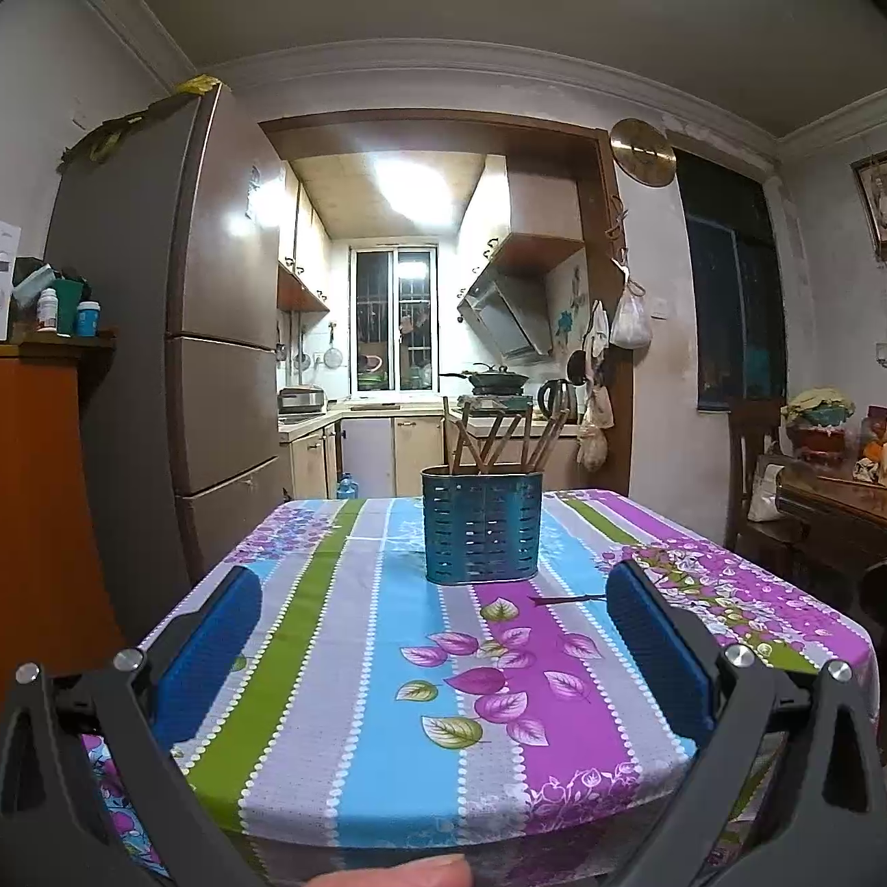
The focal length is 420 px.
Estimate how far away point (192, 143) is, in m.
0.673
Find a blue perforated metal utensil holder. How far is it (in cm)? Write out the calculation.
Position in the image: (483, 520)
Edges: (424, 525), (540, 523)
Size in pixels = √((540 − 424)² + (525 − 523)²) = 116 px
Physical size ≈ 14.4 cm
Depth = focal length × physical size ÷ size in pixels = 420 × 14.4 ÷ 116 = 52.1 cm
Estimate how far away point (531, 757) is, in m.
0.226
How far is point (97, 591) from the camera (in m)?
0.696
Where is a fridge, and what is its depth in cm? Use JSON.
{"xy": [156, 220], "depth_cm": 70.7}
